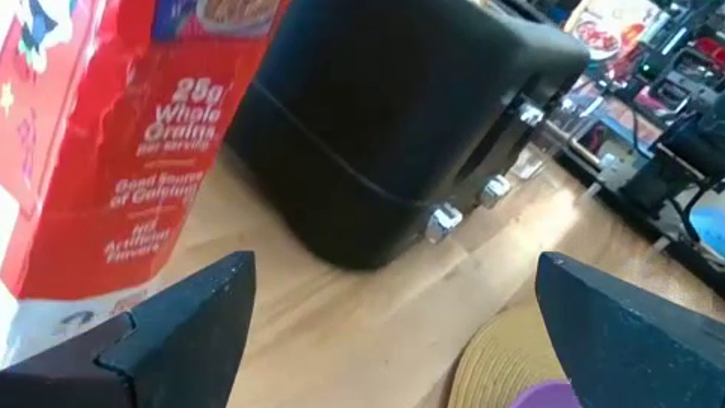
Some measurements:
1. Where along the depth axis is the point at (688, 377), counting from the camera? Reply in plain English.
Somewhere near 2.6 inches.
2. Between the toaster at (400, 95) and the box at (101, 112), which is nearer the lens? Reply in plain English.
That's the box.
3. depth from camera for the point at (432, 232)
Reply in plain English.
About 12.8 inches.
4. Work out how far the point at (376, 226) is from the camera's viewpoint. Reply in plain English.
Depth: 11.3 inches.
5. Q: distance between the box at (101, 112) and the toaster at (400, 95)? Reply in plain English.
6.5 inches or so.
6. Distance between the point at (262, 259) and the point at (638, 68) please
Reply in plain English.
Looks like 72.3 inches.
7. how much further back is the point at (262, 259) compared to the point at (197, 15)
Reply in plain English.
About 6.7 inches further away.
